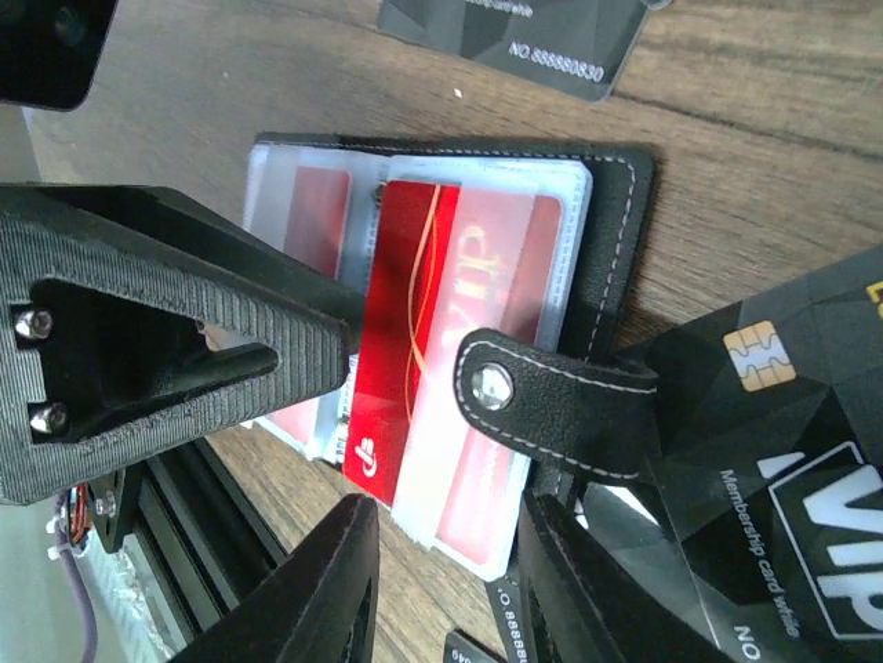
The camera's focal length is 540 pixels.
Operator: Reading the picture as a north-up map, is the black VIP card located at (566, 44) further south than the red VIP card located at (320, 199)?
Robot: No.
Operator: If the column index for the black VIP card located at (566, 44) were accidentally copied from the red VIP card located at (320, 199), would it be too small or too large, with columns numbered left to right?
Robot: Too small.
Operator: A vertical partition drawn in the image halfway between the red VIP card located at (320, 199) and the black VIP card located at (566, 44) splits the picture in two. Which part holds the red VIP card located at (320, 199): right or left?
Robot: Left.
